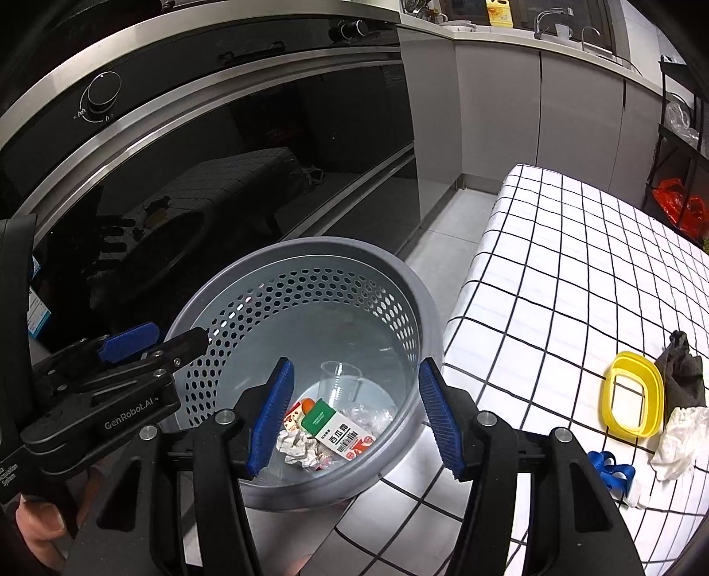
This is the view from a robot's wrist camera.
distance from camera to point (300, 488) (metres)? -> 0.130 m
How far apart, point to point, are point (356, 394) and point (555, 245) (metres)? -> 0.352 m
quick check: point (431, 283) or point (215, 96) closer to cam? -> point (215, 96)
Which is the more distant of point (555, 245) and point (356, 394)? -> point (356, 394)
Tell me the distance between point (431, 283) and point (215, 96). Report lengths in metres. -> 0.757 m
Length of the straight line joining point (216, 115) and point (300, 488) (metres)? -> 0.403 m
